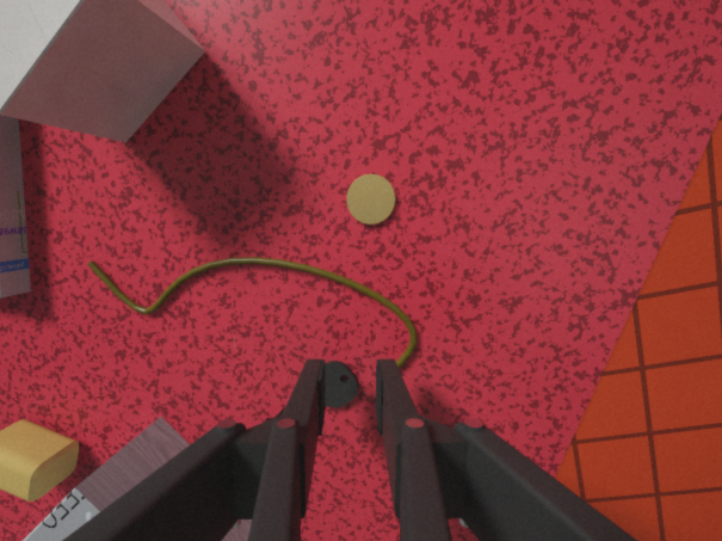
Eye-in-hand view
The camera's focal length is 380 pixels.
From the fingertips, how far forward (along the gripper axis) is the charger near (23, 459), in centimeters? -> 2.4 cm
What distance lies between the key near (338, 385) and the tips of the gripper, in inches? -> 0.8 in
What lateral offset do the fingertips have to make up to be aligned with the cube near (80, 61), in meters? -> Left by 0.085 m
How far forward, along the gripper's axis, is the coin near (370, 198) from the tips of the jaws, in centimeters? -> 1.4 cm
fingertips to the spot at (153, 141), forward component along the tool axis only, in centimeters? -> 3.0 cm
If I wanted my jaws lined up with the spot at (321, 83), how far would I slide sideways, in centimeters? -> Left by 1.1 cm
